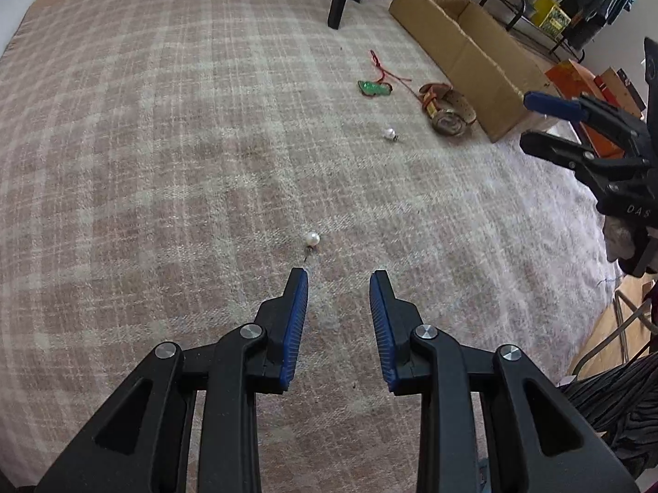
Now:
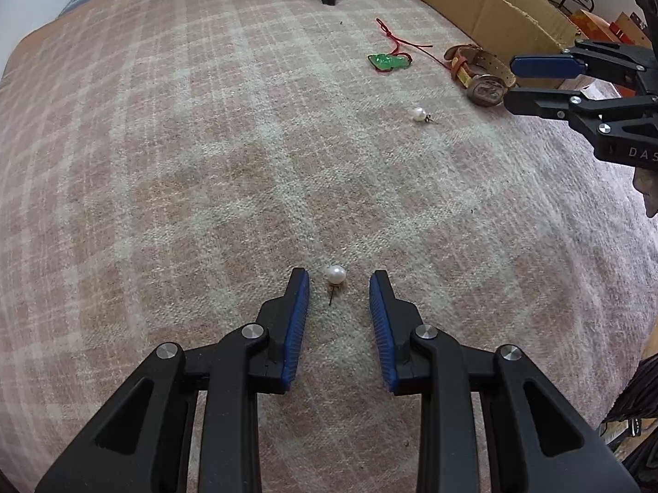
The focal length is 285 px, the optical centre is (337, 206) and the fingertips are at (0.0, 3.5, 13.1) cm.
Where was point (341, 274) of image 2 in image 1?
[316, 240]
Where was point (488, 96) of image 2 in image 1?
[449, 127]
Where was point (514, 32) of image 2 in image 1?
[483, 78]
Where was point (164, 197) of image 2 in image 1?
[184, 163]
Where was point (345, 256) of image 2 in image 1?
[320, 227]
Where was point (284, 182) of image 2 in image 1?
[282, 167]
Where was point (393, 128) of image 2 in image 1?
[368, 141]
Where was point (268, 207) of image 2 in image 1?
[267, 184]
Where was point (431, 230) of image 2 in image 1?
[385, 220]
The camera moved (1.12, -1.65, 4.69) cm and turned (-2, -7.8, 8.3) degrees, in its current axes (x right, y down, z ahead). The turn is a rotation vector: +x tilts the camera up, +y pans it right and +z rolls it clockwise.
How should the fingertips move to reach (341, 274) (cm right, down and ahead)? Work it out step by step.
Same point in image 1: (316, 240)
Lens distortion: small
With the camera's turn undone = (316, 240) rotated by (2, 7.8, -8.3) degrees = (359, 230)
Shift in y = 230 − 274 = -44 px
Pixels from centre = 230 − 206 = 24 px
Depth = (focal length × move down − pixels from centre × move ahead) ÷ shift = (285 × (-1.65) − 24 × 4.69) ÷ (-44) = (-470.25 − 112.56) ÷ (-44) = -582.81 ÷ (-44) = 13.2 cm
Right of the camera = (x − centre x) × depth ÷ focal length = (341 − 337) × 13.2 ÷ 285 = 0.2 cm
Down from the camera = (y − centre y) × depth ÷ focal length = (274 − 206) × 13.2 ÷ 285 = 3.1 cm
From the fingertips = (right, down, depth) − fingertips = (0.2, 3.1, 13.2) − (0.0, 3.5, 13.1) = (0.2, -0.4, 0.1) cm
Between the fingers? yes
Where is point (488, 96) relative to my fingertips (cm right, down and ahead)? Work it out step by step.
Same point in image 1: (449, 127)
Lens distortion: too large to triangulate
Estimated depth ≈ 18.2 cm
Right of the camera ≈ 11.5 cm
Down from the camera ≈ -8.3 cm
From the fingertips = (right, down, depth) − fingertips = (11.5, -8.3, 18.2) − (0.0, 3.5, 13.1) = (11.5, -11.8, 5.1) cm
Between the fingers? no
